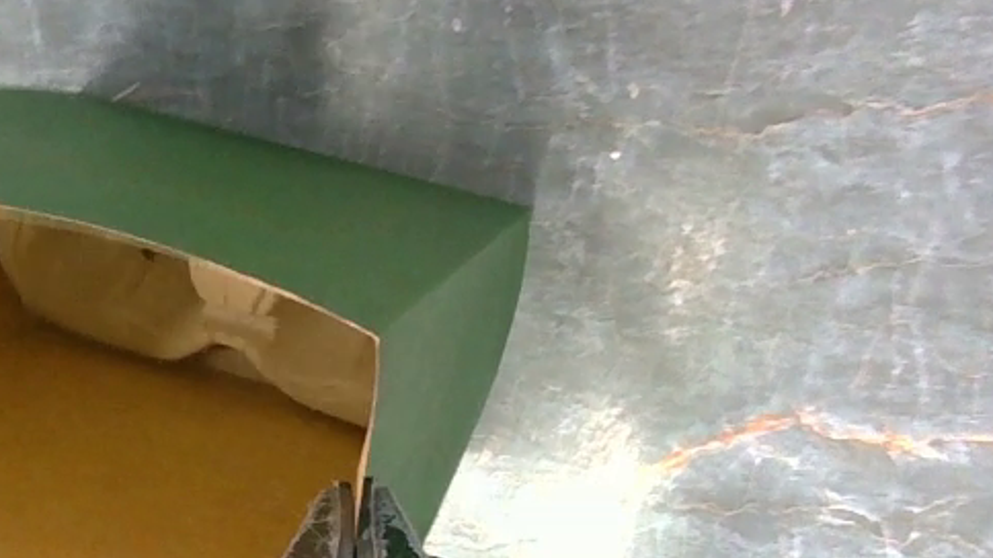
1. What forward distance along the gripper's pointing direction separates the fingertips from the bag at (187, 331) in cm? No need to be exact.
19 centimeters
2. How far to the side of the end effector does the bag lie in cm? No need to be exact.
8 centimeters to the left
